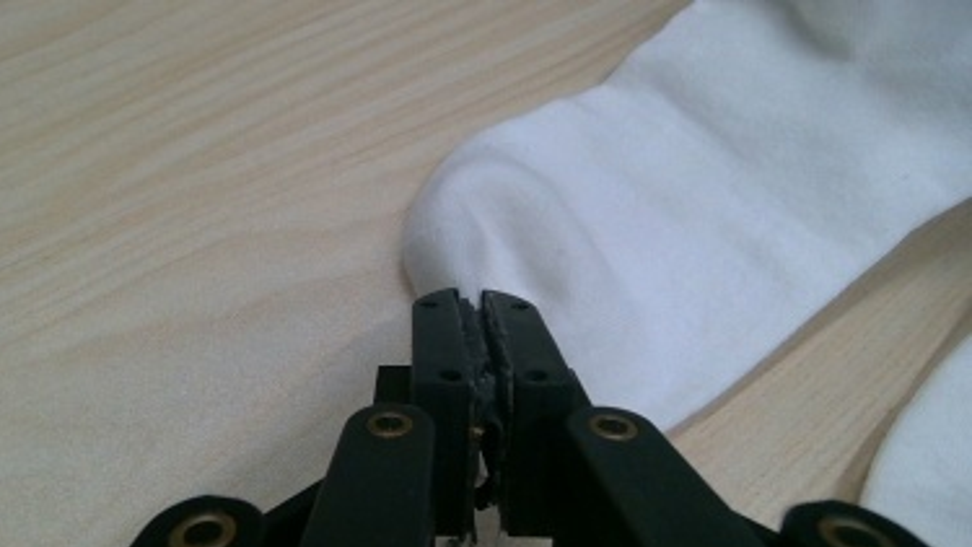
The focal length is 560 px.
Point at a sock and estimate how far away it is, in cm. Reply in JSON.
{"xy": [688, 200], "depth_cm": 13.0}
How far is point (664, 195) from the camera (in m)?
0.130
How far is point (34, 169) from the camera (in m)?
0.128
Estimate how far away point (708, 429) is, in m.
0.111
